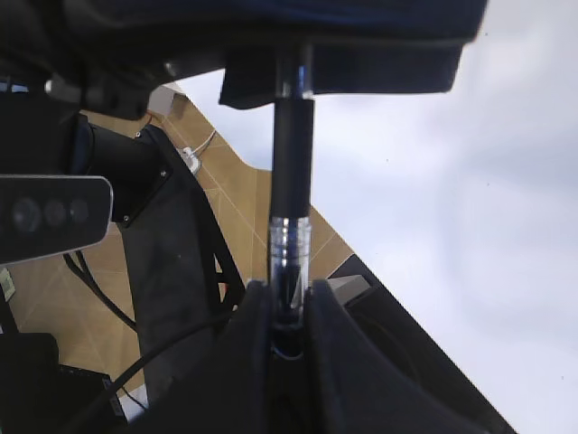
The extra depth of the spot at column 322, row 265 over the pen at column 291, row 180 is 1.235 m.
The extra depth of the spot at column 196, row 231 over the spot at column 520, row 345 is 0.183 m.
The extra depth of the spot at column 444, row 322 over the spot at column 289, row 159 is 0.257 m.
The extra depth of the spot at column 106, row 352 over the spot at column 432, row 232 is 1.501 m.
